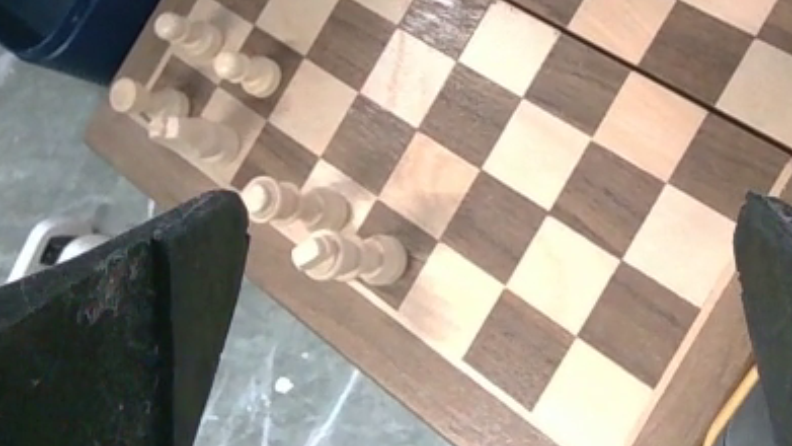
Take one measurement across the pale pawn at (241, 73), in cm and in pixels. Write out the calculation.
Actual size ≈ 2.6 cm
Endpoints: (216, 70), (280, 80)
Size in the image = √((280 − 216)² + (80 − 70)²) = 65 px
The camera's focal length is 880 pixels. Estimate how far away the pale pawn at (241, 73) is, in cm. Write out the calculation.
Distance from the camera = focal length × actual size / size in the image = 880 × 2.6 / 65 = 35.2 cm
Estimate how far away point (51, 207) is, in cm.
41.6
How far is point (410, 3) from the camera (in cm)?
34.5
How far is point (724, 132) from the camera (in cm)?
29.3
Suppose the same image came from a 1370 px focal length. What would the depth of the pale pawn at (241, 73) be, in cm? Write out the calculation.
Distance from the camera = focal length × actual size / size in the image = 1370 × 2.6 / 65 = 54.8 cm
